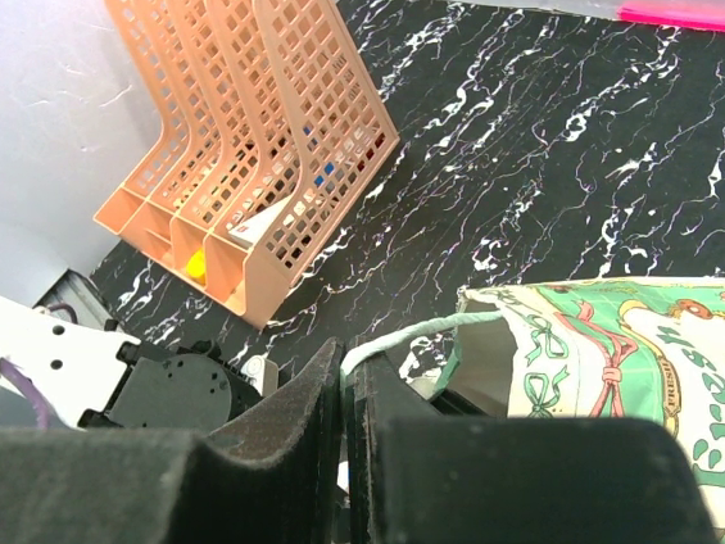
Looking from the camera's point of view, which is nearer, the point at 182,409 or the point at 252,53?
the point at 182,409

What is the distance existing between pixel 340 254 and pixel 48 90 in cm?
49.1

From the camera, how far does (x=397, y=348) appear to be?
1.742 feet

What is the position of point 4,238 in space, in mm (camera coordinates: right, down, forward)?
(-539, -51, 769)

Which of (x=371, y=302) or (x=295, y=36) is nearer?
(x=295, y=36)

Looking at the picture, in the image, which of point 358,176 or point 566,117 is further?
point 358,176

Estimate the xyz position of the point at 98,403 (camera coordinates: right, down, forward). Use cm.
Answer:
(-15.9, 7.9, 30.3)

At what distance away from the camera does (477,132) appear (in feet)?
2.106

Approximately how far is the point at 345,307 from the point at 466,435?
553 mm

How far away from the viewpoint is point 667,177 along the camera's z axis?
1.651 ft

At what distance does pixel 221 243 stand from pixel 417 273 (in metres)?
0.238

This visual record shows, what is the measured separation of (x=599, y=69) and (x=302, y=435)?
26.49 inches

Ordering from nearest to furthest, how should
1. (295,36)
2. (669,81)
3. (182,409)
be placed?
(182,409) < (295,36) < (669,81)

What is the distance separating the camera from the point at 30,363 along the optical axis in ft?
0.976

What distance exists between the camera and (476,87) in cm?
68.5

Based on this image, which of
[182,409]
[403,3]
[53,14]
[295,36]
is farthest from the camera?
[403,3]

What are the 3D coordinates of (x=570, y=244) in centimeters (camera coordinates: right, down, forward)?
(21.3, -2.8, 51.0)

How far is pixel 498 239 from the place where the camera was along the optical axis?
549 mm

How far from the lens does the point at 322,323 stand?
23.18 inches

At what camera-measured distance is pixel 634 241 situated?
48.3 centimetres

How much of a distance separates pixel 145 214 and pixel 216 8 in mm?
303

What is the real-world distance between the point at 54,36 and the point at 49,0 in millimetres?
43

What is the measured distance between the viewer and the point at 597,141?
1.838ft
